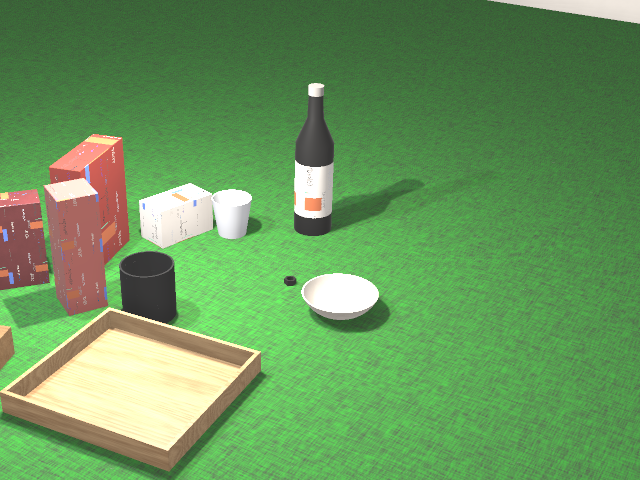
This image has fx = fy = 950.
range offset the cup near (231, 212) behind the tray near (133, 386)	0.41 metres
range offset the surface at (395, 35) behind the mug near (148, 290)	1.69 metres
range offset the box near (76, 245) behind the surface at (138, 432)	0.22 metres
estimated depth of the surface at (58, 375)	1.46 metres
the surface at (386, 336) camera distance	1.58 metres
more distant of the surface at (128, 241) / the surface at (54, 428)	The surface at (128, 241)
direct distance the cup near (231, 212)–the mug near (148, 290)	0.34 metres
